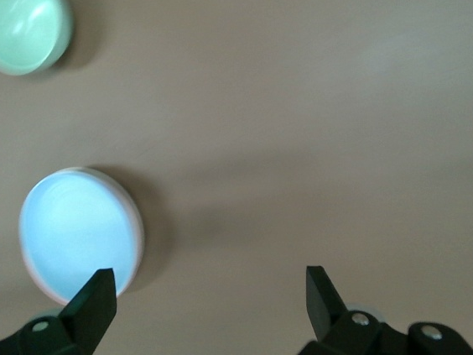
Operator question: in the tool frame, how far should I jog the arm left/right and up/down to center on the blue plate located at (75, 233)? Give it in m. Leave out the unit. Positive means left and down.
[0.211, 0.087]
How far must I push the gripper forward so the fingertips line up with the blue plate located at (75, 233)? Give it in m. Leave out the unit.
0.291
